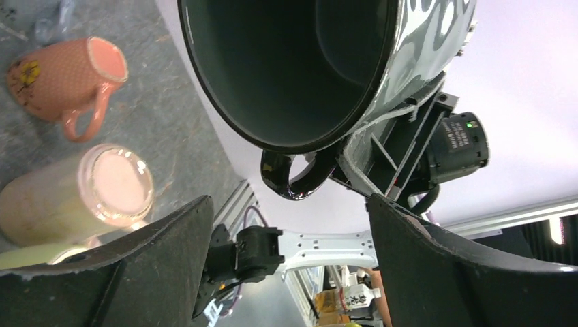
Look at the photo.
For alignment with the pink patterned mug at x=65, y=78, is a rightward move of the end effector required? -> no
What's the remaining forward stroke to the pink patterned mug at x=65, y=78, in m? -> 0.191 m ahead.
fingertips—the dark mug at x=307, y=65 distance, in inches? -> About 2.8 in straight-line.
